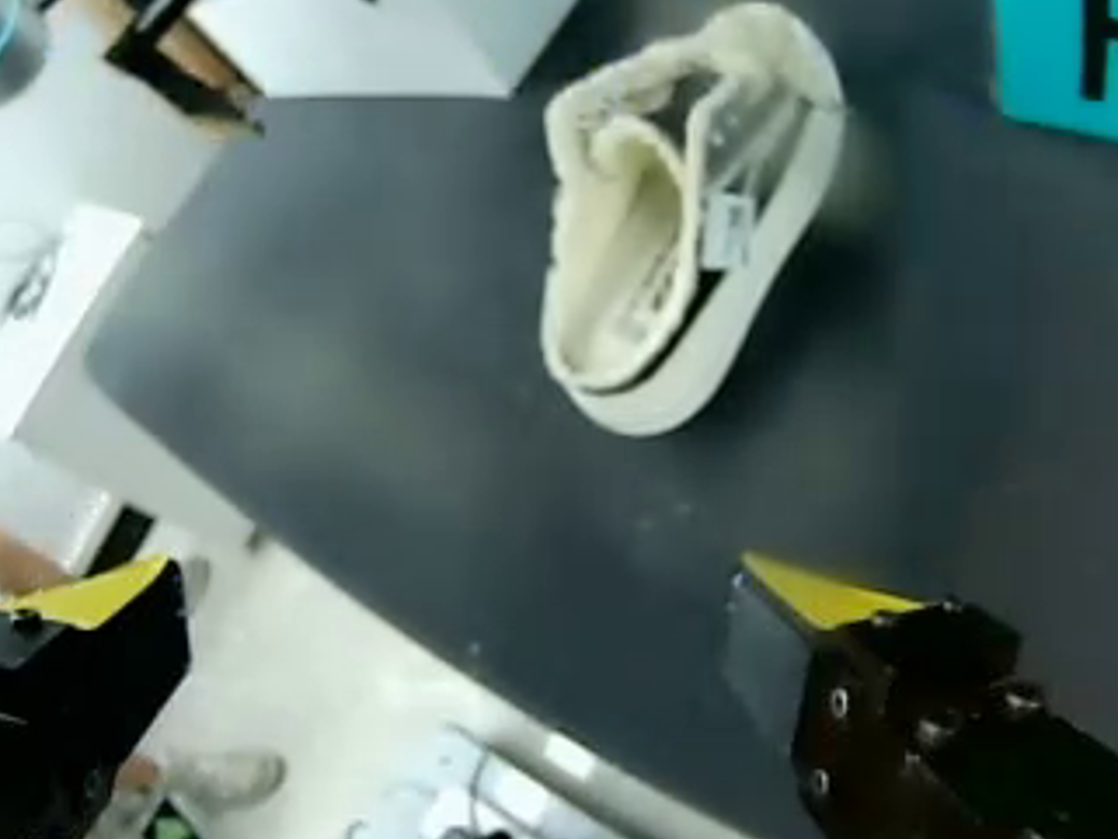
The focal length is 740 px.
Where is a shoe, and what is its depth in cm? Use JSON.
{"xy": [705, 147], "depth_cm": 28.9}
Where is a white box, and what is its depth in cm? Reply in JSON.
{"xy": [471, 1], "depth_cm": 50.3}
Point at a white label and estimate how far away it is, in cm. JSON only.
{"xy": [726, 228], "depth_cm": 31.5}
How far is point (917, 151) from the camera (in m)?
0.329
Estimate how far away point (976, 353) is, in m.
0.264
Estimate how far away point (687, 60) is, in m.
0.342
